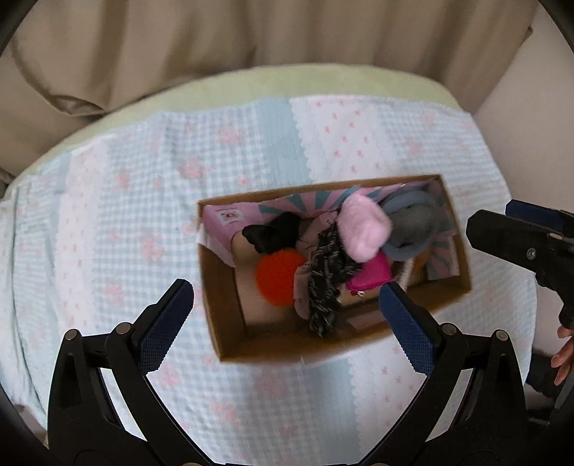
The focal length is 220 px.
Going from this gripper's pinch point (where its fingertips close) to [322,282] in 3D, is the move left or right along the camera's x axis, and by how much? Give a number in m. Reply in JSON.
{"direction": "right", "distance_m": 0.037}

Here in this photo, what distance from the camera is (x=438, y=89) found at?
1.551 feet

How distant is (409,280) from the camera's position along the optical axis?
29.9 centimetres

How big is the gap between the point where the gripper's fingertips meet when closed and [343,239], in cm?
12.4

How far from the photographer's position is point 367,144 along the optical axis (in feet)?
1.228

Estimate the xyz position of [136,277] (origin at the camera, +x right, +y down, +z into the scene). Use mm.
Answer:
(-246, 94, 292)

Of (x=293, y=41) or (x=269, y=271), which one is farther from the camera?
(x=293, y=41)

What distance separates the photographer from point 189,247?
309 millimetres

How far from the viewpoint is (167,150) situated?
34.6cm

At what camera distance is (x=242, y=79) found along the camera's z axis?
423 mm

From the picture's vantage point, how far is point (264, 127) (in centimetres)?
37.5

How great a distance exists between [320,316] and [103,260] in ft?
1.233

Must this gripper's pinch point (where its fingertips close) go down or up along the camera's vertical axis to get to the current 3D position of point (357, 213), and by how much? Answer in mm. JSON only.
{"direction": "up", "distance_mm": 42}

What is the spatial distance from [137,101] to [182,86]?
0.434 ft

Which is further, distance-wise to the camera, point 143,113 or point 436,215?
point 143,113

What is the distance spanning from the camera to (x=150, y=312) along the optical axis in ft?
0.245

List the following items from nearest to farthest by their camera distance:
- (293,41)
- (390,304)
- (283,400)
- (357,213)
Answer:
(390,304)
(357,213)
(283,400)
(293,41)

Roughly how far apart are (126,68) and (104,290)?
48.7 cm

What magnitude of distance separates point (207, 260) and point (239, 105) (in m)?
0.319

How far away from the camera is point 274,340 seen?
0.236 metres

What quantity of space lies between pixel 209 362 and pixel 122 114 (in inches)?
22.65

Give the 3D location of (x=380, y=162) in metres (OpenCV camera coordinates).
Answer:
(0.167, -0.103, 0.364)

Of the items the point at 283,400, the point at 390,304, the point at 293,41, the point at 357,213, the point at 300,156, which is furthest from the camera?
the point at 293,41

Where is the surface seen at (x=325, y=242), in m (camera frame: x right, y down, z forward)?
(0.043, 0.026, 0.250)

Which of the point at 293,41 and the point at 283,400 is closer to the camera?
the point at 283,400

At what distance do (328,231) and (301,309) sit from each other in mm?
99

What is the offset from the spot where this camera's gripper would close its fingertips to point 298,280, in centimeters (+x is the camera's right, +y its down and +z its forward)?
(1.3, 3.5, 12.0)
